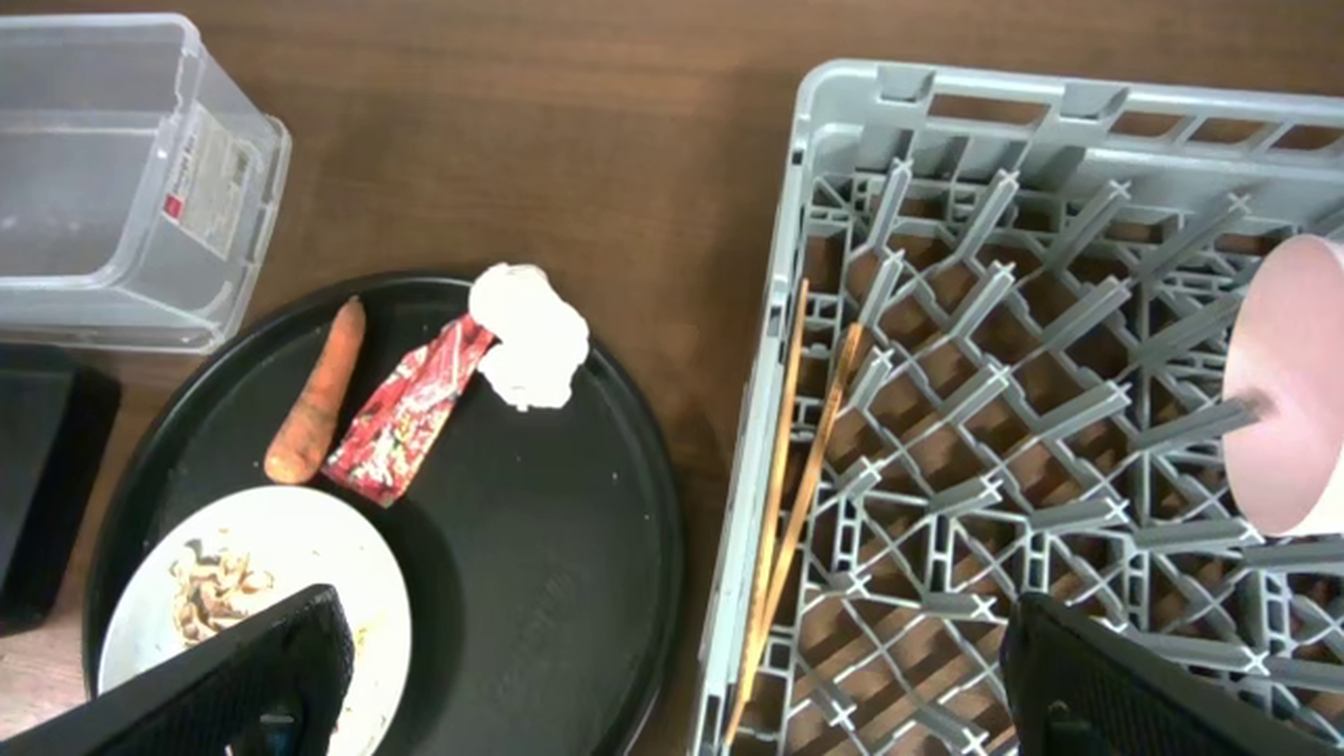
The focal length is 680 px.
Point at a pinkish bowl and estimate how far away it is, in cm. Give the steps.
Position in the image: (1298, 410)
Endpoints: (1282, 244), (1282, 536)
Size in the image = 536 - 244 = 292 px
Actual size ~ 12.0 cm
Distance = focal length * actual size / size in the image = 680 * 12.0 / 292 = 27.9 cm
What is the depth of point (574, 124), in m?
0.50
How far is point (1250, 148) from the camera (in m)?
0.36
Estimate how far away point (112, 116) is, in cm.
53.7
